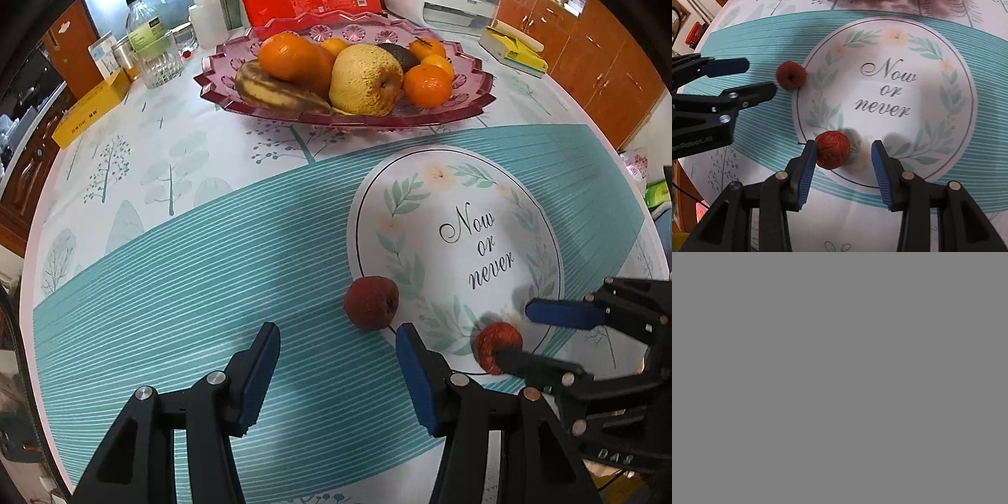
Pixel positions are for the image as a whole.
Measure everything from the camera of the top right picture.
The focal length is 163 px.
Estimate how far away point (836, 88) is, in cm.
17.1
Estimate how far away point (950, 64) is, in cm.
14.9
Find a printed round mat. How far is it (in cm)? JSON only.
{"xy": [896, 46], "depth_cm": 17.1}
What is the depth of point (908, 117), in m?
0.144
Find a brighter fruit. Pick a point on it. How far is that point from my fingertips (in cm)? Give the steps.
Where the fingertips would meet: at (845, 146), depth: about 12.9 cm
Brighter fruit: at (833, 149), depth: about 11.7 cm
Forward = object depth - fingertip depth = 11.7 - 12.9 = -1.2 cm
Right of the fingertips: about -0.9 cm
Down from the fingertips: about -0.1 cm
Distance = sqrt(forward^2 + right^2 + down^2) = sqrt((-1.2)^2 + (-0.9)^2 + (-0.1)^2) = 1.5 cm
